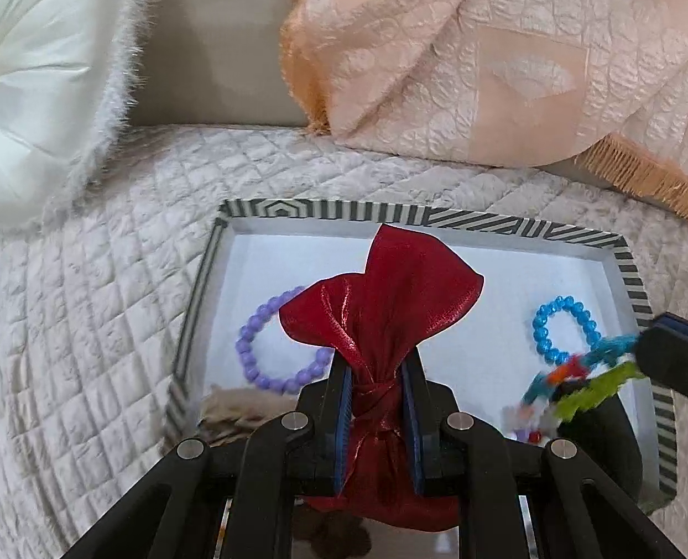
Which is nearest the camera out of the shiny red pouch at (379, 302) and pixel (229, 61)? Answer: the shiny red pouch at (379, 302)
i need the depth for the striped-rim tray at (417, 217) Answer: 9.1 inches
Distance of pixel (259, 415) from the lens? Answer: 6.4 inches
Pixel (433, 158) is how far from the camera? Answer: 12.0 inches
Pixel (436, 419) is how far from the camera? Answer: 3.1 inches
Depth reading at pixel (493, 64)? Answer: 9.0 inches
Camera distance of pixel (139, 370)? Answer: 8.1 inches
